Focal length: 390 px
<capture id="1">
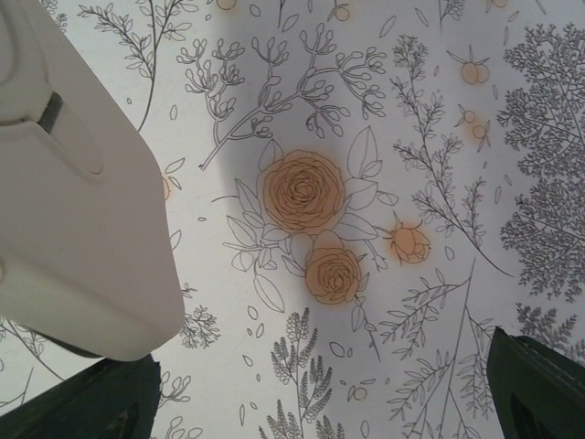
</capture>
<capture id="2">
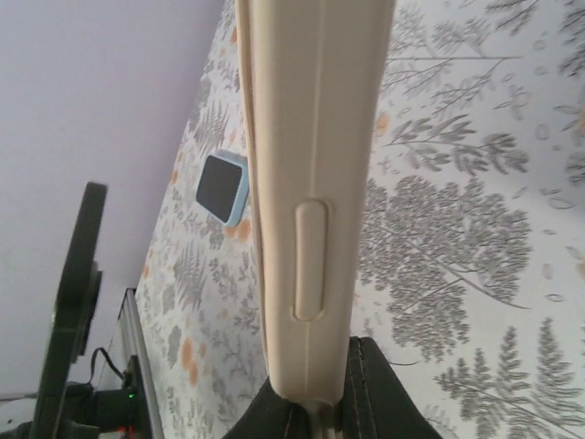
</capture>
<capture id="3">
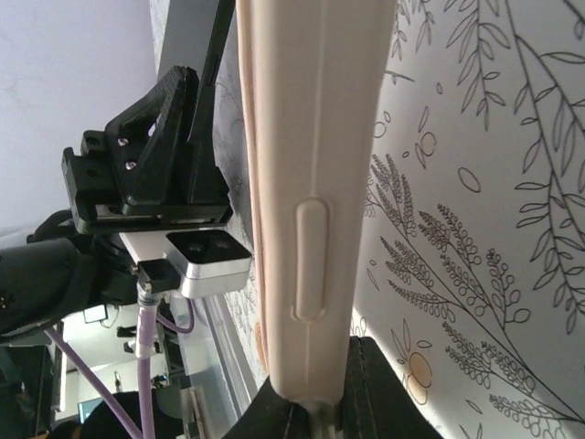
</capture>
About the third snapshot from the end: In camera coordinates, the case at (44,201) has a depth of 7 cm.
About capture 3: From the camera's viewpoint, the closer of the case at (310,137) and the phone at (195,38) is the case.
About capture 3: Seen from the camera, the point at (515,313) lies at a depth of 8 cm.
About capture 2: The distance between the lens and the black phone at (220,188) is 52 cm.
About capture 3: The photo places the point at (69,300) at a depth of 28 cm.
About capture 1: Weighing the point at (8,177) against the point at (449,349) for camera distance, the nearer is the point at (8,177).
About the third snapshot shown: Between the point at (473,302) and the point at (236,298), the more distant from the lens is the point at (236,298).
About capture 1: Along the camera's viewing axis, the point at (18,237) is 6 cm out.
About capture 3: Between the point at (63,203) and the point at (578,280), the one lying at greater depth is the point at (63,203).
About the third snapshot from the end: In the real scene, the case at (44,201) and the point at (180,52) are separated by 13 cm, point to point.
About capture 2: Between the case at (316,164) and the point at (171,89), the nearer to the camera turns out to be the case at (316,164).
